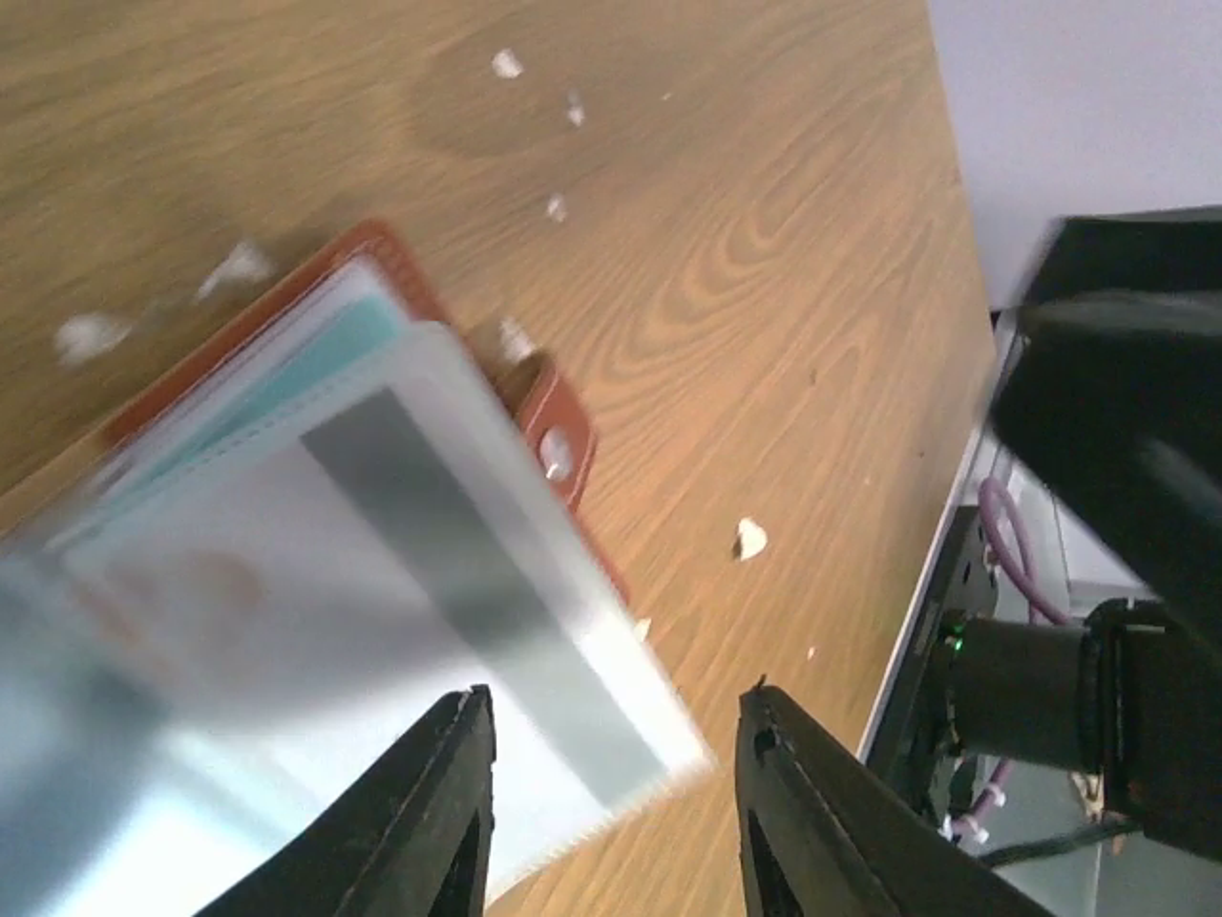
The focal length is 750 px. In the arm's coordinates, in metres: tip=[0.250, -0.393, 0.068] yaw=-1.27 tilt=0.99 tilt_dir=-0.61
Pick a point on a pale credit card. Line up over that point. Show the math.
Pale credit card: at (382, 574)
Going straight down, the gripper lands at: (433, 697)
Offset right in the image: about -0.011 m
Offset up in the image: about 0.020 m
Image right, in the arm's axes = (cos(yaw), sin(yaw)) = (cos(-1.27), sin(-1.27)) = (0.296, -0.955)
Image up, in the arm's axes = (-sin(yaw), cos(yaw)) = (0.955, 0.296)
Move = offset right * image right + offset up * image up = -0.011 * (0.296, -0.955) + 0.020 * (0.955, 0.296) = (0.016, 0.016) m
Goal = tip + move = (0.250, -0.393) + (0.016, 0.016) = (0.266, -0.377) m
Distance to move = sqrt(0.016^2 + 0.016^2) = 0.023 m
Lined up to begin with (within 0.02 m)? 0.023 >= 0.02, so no
